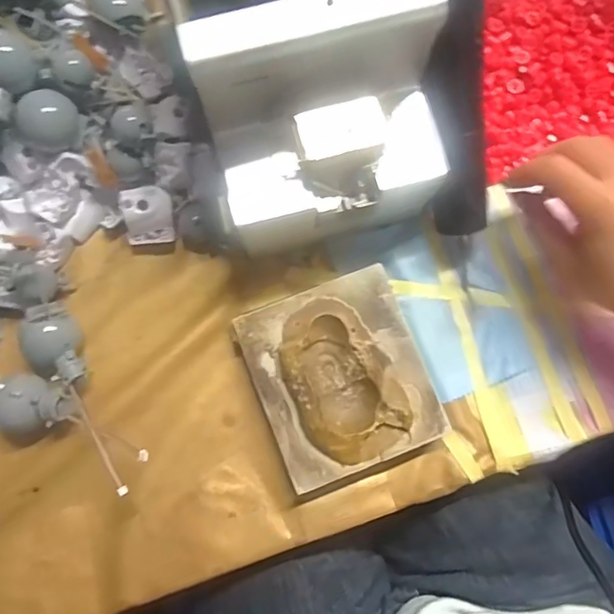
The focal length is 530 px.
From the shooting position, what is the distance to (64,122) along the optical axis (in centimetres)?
33.3

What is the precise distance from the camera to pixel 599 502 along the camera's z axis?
71.7cm

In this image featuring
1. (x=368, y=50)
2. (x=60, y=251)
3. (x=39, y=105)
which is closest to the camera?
(x=368, y=50)

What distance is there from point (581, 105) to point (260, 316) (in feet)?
0.89

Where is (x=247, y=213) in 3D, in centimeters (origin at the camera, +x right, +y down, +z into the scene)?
(-3.3, -5.2, 29.5)

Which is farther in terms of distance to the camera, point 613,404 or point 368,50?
point 613,404

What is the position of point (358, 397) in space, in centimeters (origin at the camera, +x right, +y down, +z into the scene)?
(3.3, 5.7, 33.8)

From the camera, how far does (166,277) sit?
0.37m

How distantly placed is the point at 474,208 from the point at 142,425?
25.3 cm

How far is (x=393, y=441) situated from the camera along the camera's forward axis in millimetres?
328

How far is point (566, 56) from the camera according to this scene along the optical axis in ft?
1.22

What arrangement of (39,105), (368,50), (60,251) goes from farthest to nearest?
(60,251)
(39,105)
(368,50)

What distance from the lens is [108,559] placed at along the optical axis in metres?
0.34

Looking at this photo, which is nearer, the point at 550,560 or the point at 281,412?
the point at 281,412

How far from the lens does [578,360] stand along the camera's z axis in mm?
356

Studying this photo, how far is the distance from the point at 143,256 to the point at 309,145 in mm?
154

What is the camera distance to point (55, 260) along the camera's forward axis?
36.0 centimetres

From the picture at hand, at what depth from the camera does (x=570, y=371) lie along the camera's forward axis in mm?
357

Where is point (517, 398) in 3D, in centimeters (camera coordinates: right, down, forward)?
(14.1, 6.2, 35.7)

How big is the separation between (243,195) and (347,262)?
9.8 cm

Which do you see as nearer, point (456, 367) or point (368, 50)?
point (368, 50)

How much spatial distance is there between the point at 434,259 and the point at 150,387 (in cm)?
20.9

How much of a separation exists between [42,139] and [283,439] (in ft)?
0.79
